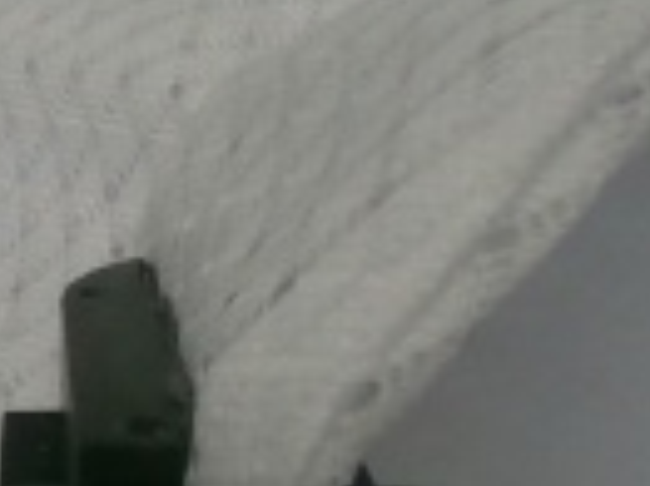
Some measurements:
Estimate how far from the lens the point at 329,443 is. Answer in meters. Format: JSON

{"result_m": 0.077}

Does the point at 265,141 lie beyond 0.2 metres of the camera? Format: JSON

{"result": false}

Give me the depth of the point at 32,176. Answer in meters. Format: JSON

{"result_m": 0.156}

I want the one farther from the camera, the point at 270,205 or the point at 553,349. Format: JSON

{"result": "point at 553,349"}

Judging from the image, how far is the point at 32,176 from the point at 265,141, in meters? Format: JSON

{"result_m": 0.058}

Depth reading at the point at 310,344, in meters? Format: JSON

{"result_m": 0.083}

